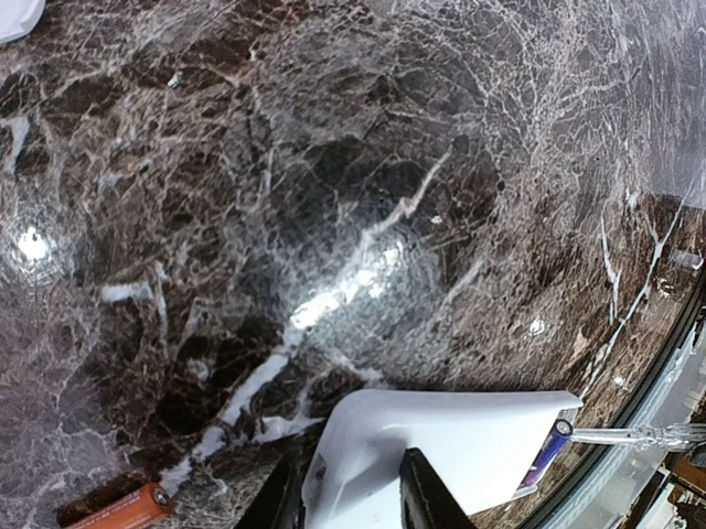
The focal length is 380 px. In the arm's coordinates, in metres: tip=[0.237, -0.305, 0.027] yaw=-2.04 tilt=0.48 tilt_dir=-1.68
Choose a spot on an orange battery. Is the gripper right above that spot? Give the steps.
Orange battery: at (116, 509)
Spot straight below the gripper: (352, 466)
Gap right in the picture ≈ -0.067 m
Gap up in the picture ≈ -0.006 m
Picture right, in the arm's axes = (cos(yaw), sin(yaw)) = (cos(-2.04), sin(-2.04)) = (-0.452, -0.892)
Picture up, in the arm's axes = (-sin(yaw), cos(yaw)) = (0.892, -0.452)
Move = gap right · picture right + gap up · picture up = -0.067 · (-0.452, -0.892) + (-0.006) · (0.892, -0.452) = (0.025, 0.062) m
Target = tip + move = (0.237, -0.305) + (0.025, 0.062) = (0.262, -0.243) m
Distance to move = √(0.025² + 0.062²) = 0.067 m
Lined up (within 0.02 m)? 0.067 ≥ 0.02, so no
